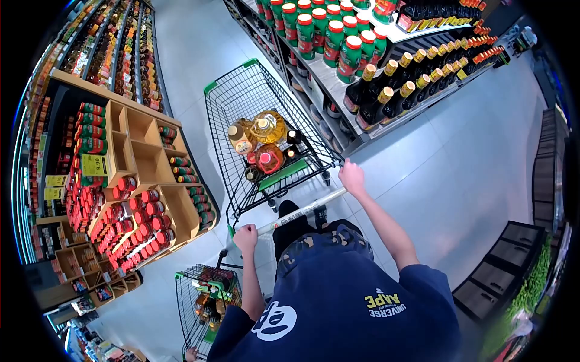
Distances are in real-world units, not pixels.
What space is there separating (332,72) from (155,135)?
1423 millimetres

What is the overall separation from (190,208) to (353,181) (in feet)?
3.99

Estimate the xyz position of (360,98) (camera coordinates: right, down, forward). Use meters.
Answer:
(0.230, -0.289, 0.581)

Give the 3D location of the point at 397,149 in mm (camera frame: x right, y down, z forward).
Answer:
(930, -277, 1475)

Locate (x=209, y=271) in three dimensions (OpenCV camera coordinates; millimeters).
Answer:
(-602, 643, 1110)

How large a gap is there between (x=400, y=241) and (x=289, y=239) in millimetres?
503

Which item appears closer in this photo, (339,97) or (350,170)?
(350,170)

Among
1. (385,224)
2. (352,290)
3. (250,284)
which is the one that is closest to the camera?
(352,290)

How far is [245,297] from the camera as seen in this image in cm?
47.0

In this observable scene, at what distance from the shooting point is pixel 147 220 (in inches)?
35.58

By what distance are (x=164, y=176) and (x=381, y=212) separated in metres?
1.44

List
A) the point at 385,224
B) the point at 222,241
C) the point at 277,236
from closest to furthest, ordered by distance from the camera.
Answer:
1. the point at 385,224
2. the point at 277,236
3. the point at 222,241

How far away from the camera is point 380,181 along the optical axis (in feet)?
4.93

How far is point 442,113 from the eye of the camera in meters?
1.47

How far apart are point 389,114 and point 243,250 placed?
2.308 feet

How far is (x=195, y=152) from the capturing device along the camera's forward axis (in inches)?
66.17

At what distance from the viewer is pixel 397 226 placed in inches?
16.20

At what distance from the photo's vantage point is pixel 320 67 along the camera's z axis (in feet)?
2.32

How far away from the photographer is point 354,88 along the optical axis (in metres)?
0.54

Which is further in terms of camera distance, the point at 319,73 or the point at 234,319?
the point at 319,73

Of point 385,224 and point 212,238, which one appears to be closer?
point 385,224

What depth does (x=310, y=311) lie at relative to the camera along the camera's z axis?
24.7cm

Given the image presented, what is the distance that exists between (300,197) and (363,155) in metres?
0.64
